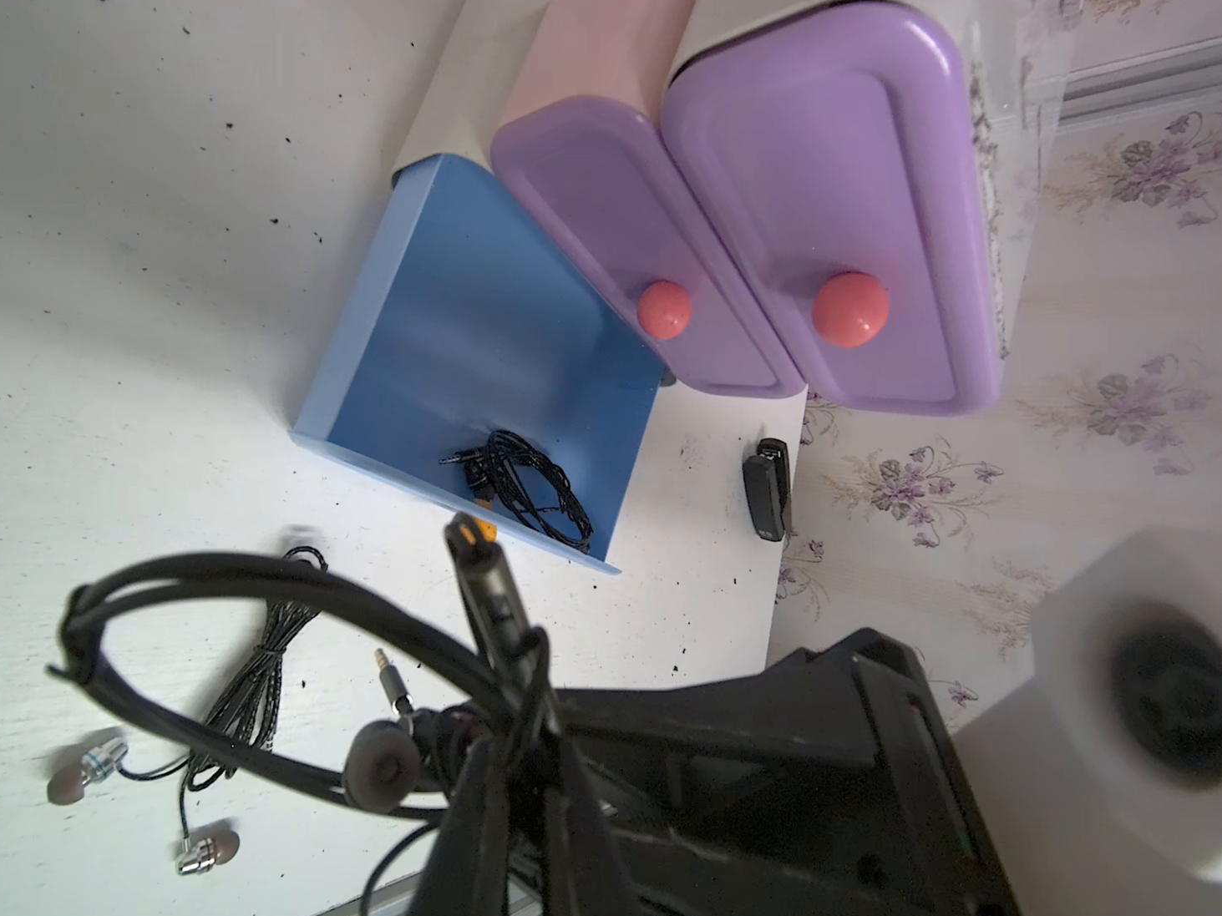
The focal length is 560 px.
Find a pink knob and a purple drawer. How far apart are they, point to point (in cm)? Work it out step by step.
Pink knob: pixel (852, 302), depth: about 19.3 cm
Purple drawer: pixel (813, 122), depth: about 14.9 cm
Gap across the image: about 4.9 cm
Depth gap = 19.3 - 14.9 = 4.4 cm
Distance = sqrt(gap across the image^2 + depth gap^2) = sqrt(4.9^2 + 4.4^2) = 6.6 cm
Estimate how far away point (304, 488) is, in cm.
26.0
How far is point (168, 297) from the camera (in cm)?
21.6
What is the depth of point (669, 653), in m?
0.517
